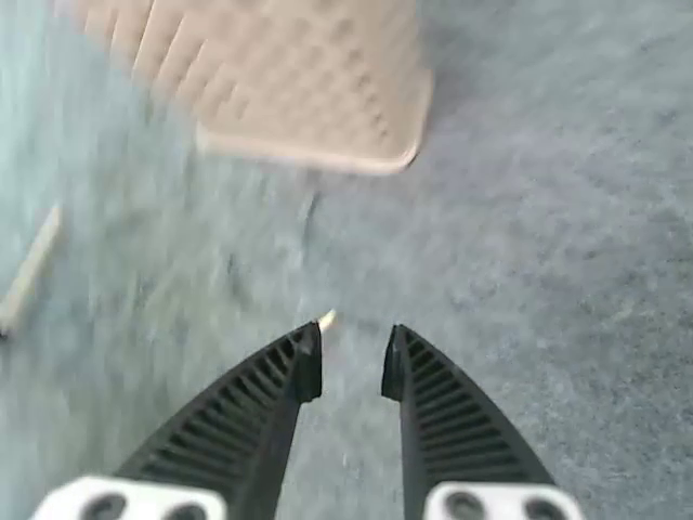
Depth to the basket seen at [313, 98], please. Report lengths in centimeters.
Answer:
22.1cm
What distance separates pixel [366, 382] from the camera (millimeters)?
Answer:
248mm
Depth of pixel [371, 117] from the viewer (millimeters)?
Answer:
228mm
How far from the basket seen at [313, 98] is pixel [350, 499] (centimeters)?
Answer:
18.9cm
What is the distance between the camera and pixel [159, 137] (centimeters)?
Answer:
32.8cm
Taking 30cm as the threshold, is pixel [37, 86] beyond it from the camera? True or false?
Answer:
true
